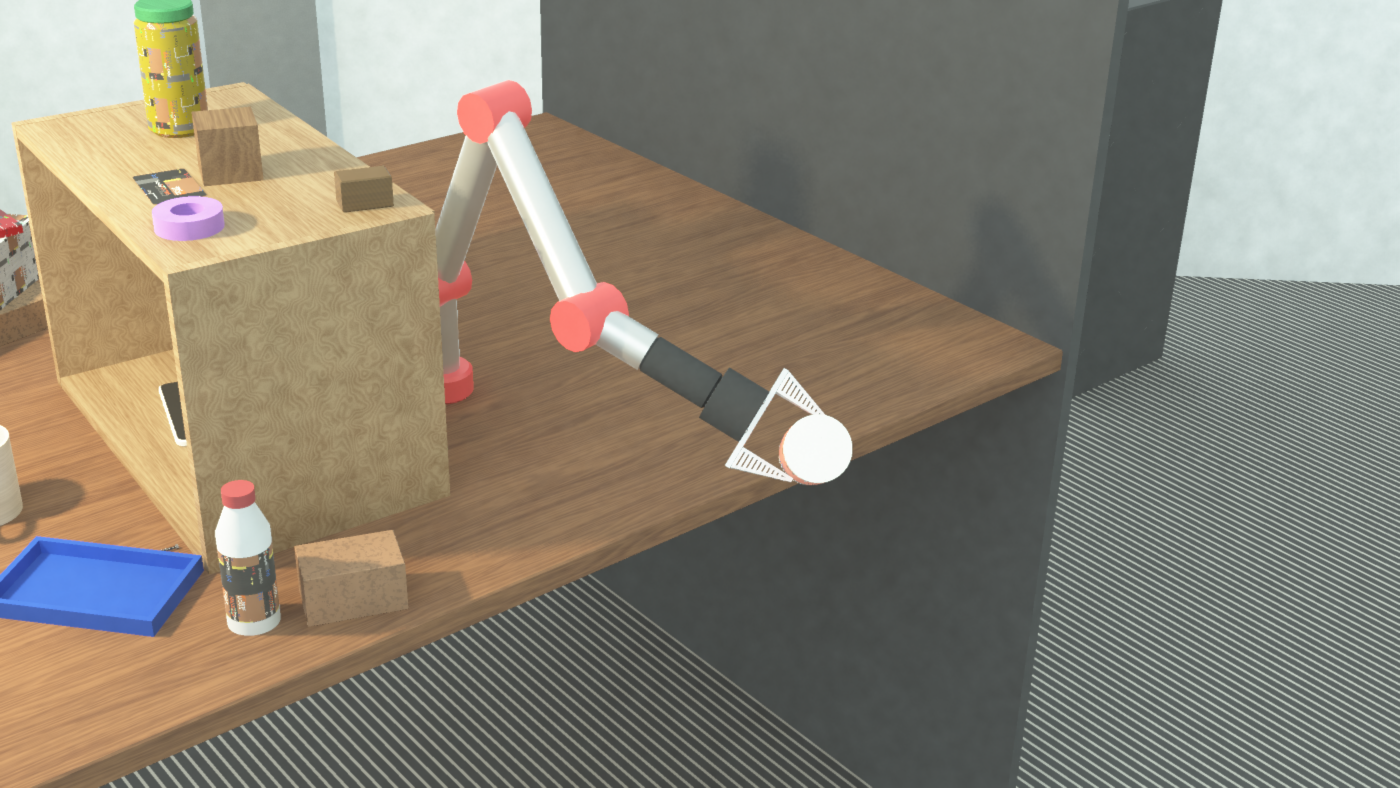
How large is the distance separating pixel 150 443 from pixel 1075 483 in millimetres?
2270

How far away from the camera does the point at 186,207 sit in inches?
65.03

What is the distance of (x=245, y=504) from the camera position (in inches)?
61.54

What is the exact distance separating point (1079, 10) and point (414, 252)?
0.861 m

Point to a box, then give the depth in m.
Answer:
(351, 577), 1.622 m

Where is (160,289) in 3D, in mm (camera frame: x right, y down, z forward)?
(-657, -127, 2065)

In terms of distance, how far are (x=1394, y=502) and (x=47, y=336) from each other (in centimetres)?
275.5

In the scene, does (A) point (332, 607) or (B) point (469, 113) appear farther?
(B) point (469, 113)

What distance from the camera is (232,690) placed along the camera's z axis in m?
1.545

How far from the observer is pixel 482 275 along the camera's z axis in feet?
7.724

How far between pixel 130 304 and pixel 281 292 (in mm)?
514

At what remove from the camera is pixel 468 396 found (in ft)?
6.711

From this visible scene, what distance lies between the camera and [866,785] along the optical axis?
9.186 feet

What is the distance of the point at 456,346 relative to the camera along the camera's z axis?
6.615ft

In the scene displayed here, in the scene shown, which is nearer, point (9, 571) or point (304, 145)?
point (9, 571)

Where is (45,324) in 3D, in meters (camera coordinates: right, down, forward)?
(-0.840, -0.089, 2.177)

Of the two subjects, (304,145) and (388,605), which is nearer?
(388,605)

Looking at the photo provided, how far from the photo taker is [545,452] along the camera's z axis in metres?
1.933
